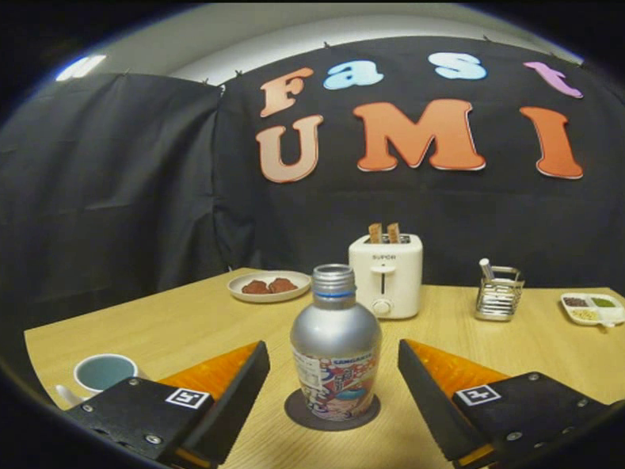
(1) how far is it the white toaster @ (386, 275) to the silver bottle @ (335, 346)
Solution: around 300mm
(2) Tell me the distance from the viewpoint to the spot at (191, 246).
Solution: around 1004mm
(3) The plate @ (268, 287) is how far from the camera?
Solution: around 661mm
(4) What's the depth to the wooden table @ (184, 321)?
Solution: around 467mm
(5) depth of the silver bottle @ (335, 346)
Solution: around 171mm
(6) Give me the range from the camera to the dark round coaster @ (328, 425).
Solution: around 189mm
